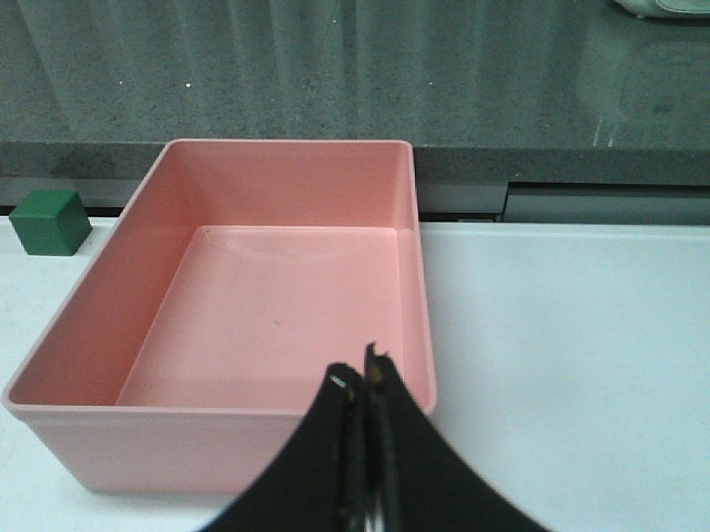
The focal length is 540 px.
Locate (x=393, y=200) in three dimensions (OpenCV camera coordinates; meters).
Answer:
(0.044, -0.056, 0.572)

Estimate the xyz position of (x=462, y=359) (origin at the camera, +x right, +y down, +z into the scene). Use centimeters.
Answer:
(9.2, 8.8, 45.3)

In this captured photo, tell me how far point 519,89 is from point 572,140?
13.2 centimetres

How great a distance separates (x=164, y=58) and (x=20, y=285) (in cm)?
36.9

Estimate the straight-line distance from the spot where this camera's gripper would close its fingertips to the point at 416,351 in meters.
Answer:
0.257

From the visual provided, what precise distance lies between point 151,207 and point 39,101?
0.271 meters

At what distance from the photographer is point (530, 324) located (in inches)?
19.09

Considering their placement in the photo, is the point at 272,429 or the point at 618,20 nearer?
the point at 272,429

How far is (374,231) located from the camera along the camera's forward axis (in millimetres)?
590

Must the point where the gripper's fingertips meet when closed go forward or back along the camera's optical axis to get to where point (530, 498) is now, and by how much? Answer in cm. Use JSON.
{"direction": "forward", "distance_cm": 24.7}

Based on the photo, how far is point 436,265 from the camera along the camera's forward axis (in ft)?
1.800

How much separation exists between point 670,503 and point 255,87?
1.904ft

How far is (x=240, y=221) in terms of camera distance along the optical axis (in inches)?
23.40

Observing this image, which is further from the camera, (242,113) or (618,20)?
(618,20)

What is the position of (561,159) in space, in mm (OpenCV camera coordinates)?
(209, -94, 547)

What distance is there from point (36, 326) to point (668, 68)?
0.775m

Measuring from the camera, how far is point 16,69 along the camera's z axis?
71.5cm

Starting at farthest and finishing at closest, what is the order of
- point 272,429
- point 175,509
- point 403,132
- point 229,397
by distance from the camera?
point 403,132 → point 229,397 → point 175,509 → point 272,429

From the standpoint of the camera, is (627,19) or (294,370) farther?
(627,19)

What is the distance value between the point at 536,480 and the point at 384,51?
0.588 metres

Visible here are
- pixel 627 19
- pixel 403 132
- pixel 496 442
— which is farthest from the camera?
pixel 627 19

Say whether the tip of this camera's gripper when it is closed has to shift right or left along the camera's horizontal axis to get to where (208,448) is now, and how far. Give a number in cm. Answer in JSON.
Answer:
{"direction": "left", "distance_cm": 8.7}

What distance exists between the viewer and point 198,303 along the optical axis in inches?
19.84

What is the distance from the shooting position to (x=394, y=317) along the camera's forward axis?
49.0cm

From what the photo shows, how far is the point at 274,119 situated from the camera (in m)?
0.601

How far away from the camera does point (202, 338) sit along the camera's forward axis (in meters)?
0.470

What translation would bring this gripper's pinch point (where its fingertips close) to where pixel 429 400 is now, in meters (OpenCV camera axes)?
(0.040, 0.048, 0.181)
